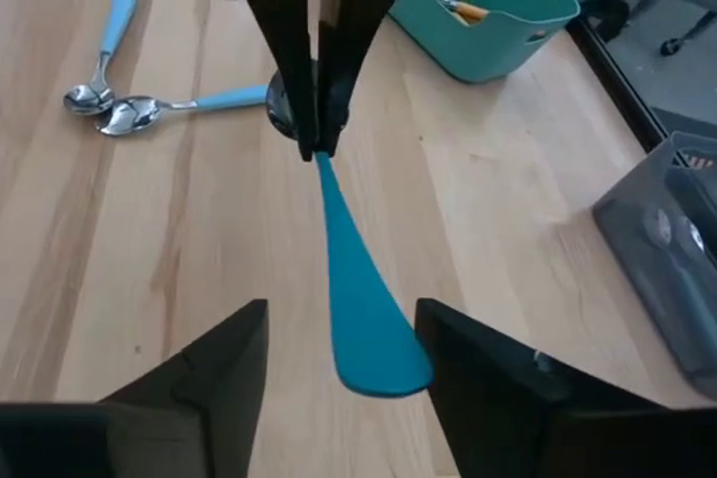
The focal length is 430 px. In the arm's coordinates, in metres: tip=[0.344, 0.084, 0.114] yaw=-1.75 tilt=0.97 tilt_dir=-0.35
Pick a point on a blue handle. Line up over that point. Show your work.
Blue handle: at (367, 319)
Going straight down, the gripper lands at: (342, 313)
Error right in the image ≈ 0.003 m
Error up in the image ≈ -0.005 m
Image right, in the arm's axes = (cos(yaw), sin(yaw)) = (cos(-1.75), sin(-1.75)) = (-0.178, -0.984)
Image up, in the arm's axes = (-sin(yaw), cos(yaw)) = (0.984, -0.178)
Move = error right × image right + error up × image up = 0.003 × (-0.178, -0.984) + (-0.005) × (0.984, -0.178) = (-0.005, -0.002) m
Target = tip + move = (0.344, 0.084) + (-0.005, -0.002) = (0.339, 0.082) m
Length of the move = √((-0.005)² + (-0.002)²) = 0.005 m
Lined up before the move (within 0.02 m)? 0.005 < 0.02, so yes
